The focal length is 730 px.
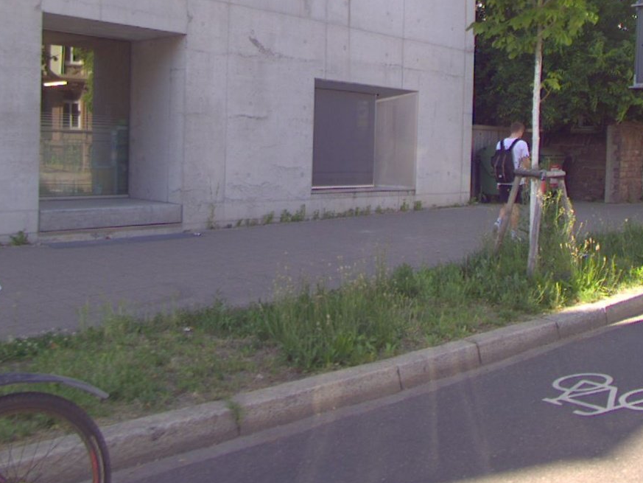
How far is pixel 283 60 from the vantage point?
42.3 feet

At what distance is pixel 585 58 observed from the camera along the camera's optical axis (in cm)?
1763

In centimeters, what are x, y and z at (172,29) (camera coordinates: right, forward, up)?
(-236, 1119, 319)

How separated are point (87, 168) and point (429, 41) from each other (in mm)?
8062

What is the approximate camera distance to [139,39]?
12.2 m

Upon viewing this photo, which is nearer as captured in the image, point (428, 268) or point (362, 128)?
point (428, 268)

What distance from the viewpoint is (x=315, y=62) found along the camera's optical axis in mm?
13512

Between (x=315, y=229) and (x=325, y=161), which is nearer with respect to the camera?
(x=315, y=229)

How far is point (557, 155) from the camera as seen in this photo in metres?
19.9

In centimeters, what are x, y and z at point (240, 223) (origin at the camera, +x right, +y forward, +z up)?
(-141, 1259, 30)

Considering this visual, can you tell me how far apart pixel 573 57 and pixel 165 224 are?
12.9m

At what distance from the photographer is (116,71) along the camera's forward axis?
42.9 feet

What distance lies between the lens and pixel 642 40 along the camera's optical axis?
14.3 metres

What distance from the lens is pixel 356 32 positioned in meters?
14.3

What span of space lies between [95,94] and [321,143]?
175 inches

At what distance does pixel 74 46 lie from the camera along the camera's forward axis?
13997 millimetres

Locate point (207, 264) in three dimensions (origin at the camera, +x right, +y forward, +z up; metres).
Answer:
(-1.39, 8.80, -0.26)

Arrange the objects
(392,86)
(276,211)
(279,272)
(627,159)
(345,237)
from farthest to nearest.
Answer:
(627,159)
(392,86)
(276,211)
(345,237)
(279,272)

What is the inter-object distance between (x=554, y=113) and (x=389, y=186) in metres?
5.45

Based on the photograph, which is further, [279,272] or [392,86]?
[392,86]

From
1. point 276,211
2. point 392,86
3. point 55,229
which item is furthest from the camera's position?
point 392,86

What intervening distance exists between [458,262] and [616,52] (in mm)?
11129

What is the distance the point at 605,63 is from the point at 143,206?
12.0 meters
